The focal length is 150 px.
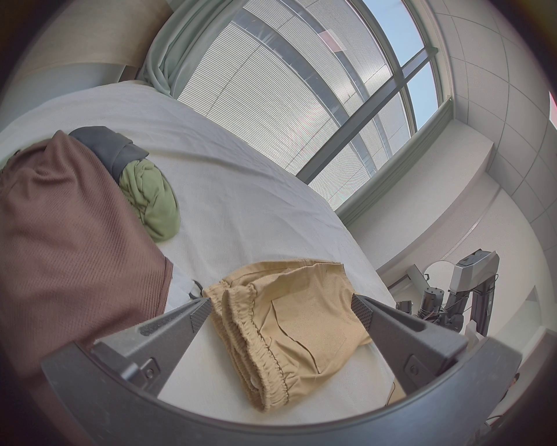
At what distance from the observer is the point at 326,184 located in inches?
64.48

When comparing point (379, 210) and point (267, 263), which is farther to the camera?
point (379, 210)

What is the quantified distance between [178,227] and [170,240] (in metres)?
0.024

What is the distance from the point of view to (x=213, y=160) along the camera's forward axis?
0.421 m

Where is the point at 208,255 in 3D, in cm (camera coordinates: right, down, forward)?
(-10.6, 4.9, 21.4)

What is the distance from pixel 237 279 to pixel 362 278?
2.136ft

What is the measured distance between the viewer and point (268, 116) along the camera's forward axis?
101.9 cm

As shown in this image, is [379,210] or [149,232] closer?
[149,232]

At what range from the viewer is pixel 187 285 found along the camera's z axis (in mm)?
159

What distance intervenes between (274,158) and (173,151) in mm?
1126

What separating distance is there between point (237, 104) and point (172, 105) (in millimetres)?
500

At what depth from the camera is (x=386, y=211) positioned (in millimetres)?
1802

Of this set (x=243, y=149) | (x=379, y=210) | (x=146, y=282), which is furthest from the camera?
(x=379, y=210)

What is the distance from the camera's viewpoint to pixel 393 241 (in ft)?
5.468

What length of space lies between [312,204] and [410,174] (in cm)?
186.0

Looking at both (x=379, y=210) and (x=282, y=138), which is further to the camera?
(x=379, y=210)

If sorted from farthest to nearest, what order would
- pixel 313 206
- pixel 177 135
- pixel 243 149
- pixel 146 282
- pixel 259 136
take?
pixel 259 136
pixel 313 206
pixel 243 149
pixel 177 135
pixel 146 282

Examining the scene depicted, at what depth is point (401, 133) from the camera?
4.499ft

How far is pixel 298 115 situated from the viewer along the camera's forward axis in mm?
1080

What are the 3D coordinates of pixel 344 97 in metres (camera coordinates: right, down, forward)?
(0.610, -1.149, 1.054)

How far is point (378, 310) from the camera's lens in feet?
0.205

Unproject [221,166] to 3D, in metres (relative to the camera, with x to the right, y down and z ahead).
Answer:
(-0.175, -0.177, 0.434)

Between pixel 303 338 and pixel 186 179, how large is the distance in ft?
1.189
